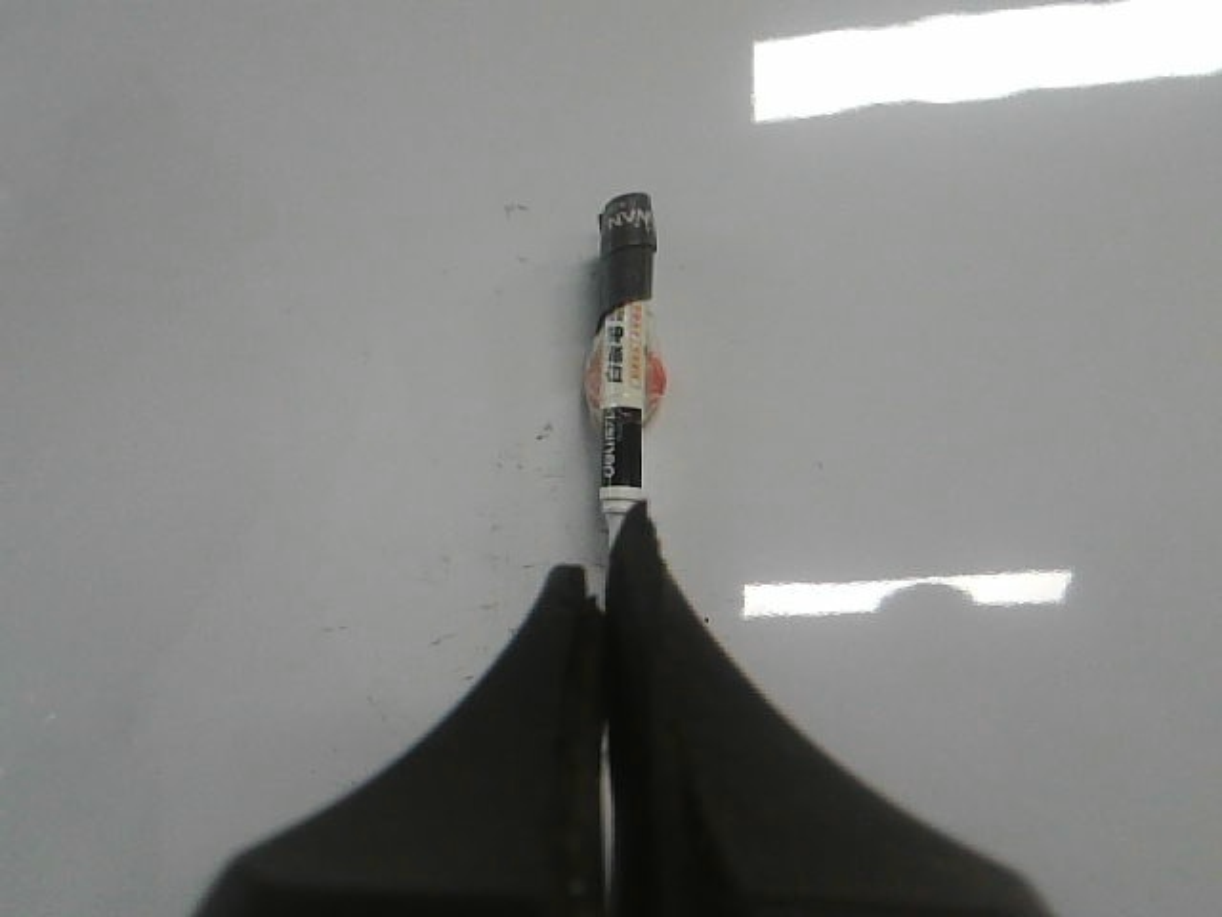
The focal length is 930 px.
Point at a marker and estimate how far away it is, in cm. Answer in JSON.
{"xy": [625, 224], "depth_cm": 33.6}
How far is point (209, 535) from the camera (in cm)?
34.9
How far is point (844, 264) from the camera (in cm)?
35.8
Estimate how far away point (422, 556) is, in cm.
34.2
